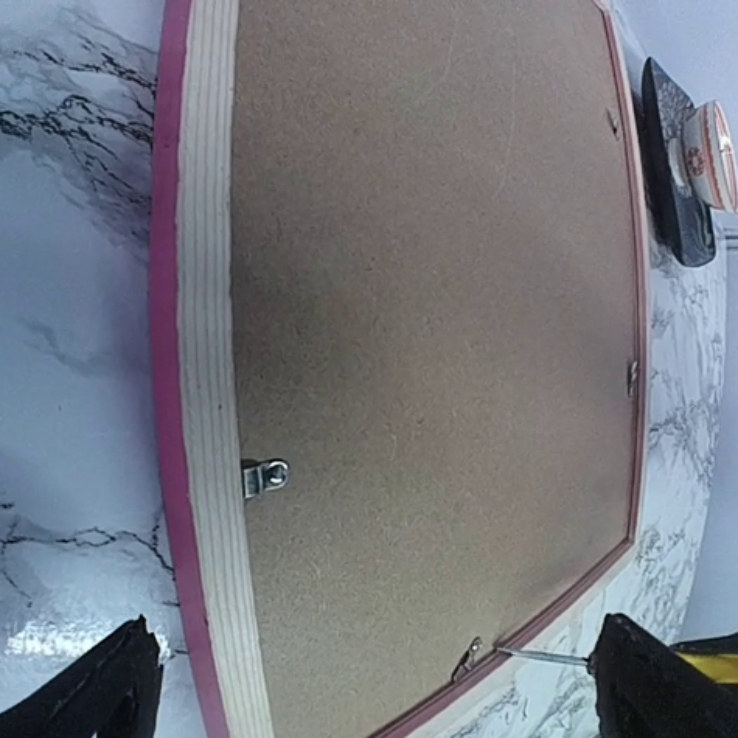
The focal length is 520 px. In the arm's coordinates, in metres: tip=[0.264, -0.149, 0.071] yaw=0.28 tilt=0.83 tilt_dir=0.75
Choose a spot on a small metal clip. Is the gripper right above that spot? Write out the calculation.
Small metal clip: at (261, 474)
Where the gripper would land: (249, 579)
Gap right in the picture ~ 0.009 m
Gap up in the picture ~ 0.025 m
Picture right, in the arm's axes = (cos(yaw), sin(yaw)) = (cos(0.28), sin(0.28)) = (0.961, 0.276)
Picture up, in the arm's axes = (-sin(yaw), cos(yaw)) = (-0.276, 0.961)
Move = gap right * picture right + gap up * picture up = 0.009 * (0.961, 0.276) + 0.025 * (-0.276, 0.961) = (0.002, 0.027) m
New position = tip + move = (0.264, -0.149) + (0.002, 0.027) = (0.266, -0.122) m
Distance to move = sqrt(0.002**2 + 0.027**2) = 0.027 m
Lined up (within 0.02 m)? 0.027 >= 0.02, so no
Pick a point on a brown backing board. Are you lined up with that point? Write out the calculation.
Brown backing board: at (434, 257)
Where the gripper would land: (249, 579)
Gap right in the picture ~ 0.083 m
Gap up in the picture ~ 0.089 m
Picture right, in the arm's axes = (cos(yaw), sin(yaw)) = (cos(0.28), sin(0.28)) = (0.961, 0.276)
Picture up, in the arm's axes = (-sin(yaw), cos(yaw)) = (-0.276, 0.961)
Move = gap right * picture right + gap up * picture up = 0.083 * (0.961, 0.276) + 0.089 * (-0.276, 0.961) = (0.055, 0.108) m
New position = tip + move = (0.264, -0.149) + (0.055, 0.108) = (0.319, -0.041) m
Distance to move = sqrt(0.055**2 + 0.108**2) = 0.121 m
Lined up (within 0.02 m)? 0.121 >= 0.02, so no
